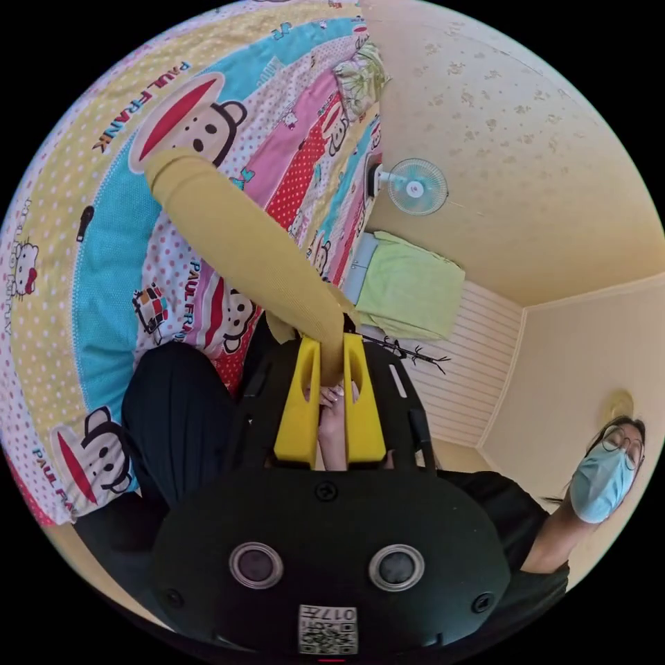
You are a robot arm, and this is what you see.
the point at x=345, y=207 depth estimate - 66.9 cm.
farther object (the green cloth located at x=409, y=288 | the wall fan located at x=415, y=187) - The green cloth.
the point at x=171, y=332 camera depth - 21.8 cm.
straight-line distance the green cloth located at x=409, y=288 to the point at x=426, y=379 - 101.0 cm.
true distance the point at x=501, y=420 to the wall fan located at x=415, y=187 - 258.0 cm.
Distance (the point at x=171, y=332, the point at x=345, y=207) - 73.1 cm.
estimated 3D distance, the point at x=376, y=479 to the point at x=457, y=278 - 210.6 cm.
